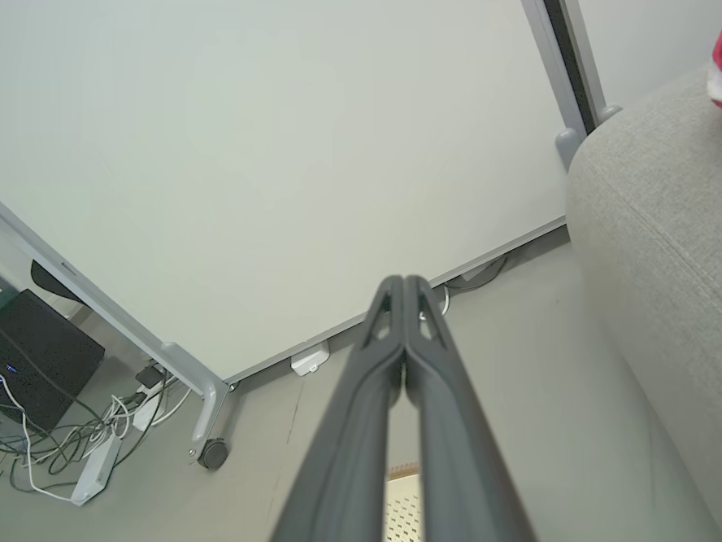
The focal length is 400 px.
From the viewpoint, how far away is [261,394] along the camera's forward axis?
3.427 feet

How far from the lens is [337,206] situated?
0.758 meters

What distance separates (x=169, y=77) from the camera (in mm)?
650

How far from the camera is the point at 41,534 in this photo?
116.8 cm

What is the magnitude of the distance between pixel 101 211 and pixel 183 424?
2.153ft

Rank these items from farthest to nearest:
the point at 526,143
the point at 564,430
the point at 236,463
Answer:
1. the point at 236,463
2. the point at 526,143
3. the point at 564,430

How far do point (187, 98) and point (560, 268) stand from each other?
0.737 meters

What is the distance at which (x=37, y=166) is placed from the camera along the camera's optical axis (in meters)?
0.748

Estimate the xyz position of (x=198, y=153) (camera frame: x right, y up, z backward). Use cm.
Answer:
(-27.9, 20.3, -71.8)

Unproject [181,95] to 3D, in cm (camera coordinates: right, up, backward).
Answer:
(-28.7, 28.2, -66.6)

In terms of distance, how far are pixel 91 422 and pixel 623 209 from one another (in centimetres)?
181.5

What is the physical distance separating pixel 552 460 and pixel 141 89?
0.832m

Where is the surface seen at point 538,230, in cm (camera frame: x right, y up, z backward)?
(35.5, 8.1, -76.4)

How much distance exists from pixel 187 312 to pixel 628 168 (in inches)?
34.51

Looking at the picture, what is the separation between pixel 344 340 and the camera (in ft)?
3.308

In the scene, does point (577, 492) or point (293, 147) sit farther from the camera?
point (293, 147)

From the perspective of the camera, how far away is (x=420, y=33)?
59.1 cm

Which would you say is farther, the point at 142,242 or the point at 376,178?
the point at 142,242

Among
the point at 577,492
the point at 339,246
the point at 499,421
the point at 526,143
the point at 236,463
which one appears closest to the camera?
the point at 577,492

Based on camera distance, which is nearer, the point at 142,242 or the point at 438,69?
the point at 438,69

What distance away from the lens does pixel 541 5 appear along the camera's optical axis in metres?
0.559

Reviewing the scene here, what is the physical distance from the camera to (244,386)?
112.3 cm

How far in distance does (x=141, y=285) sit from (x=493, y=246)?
736 millimetres
